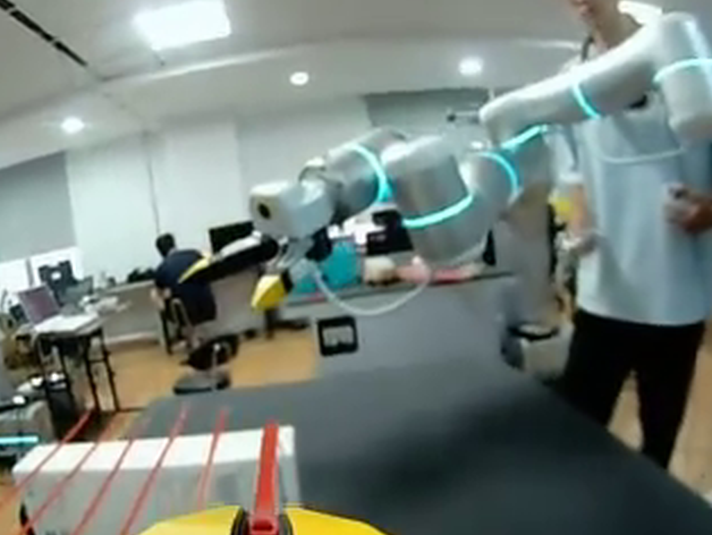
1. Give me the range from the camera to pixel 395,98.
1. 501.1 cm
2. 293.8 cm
1. 501.1 cm
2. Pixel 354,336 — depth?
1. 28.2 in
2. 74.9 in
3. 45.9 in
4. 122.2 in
2. 74.9 in
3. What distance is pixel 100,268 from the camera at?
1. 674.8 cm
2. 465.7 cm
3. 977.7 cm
2. 465.7 cm
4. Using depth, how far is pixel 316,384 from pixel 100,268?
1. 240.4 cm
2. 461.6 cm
2. 461.6 cm
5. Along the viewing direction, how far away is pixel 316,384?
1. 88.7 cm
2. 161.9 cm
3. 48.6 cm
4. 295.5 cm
1. 88.7 cm
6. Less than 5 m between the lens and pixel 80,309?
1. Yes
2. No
1. Yes
